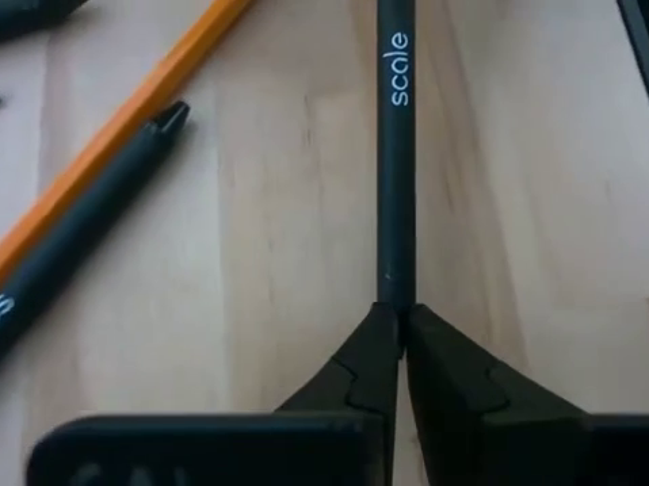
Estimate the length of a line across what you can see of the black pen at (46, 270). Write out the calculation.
True size ~ 1.0 cm
Edges: (28, 255), (64, 285)
Apparent size = sqrt((64 - 28)**2 + (285 - 255)**2) = 47 px
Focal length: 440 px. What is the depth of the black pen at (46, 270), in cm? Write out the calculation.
Depth = focal length * true size / apparent size = 440 * 1.0 / 47 = 9.4 cm
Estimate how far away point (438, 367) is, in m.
0.074
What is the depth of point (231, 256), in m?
0.114
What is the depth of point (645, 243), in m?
0.130
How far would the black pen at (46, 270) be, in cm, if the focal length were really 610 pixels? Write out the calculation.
Depth = focal length * true size / apparent size = 610 * 1.0 / 47 = 13.0 cm
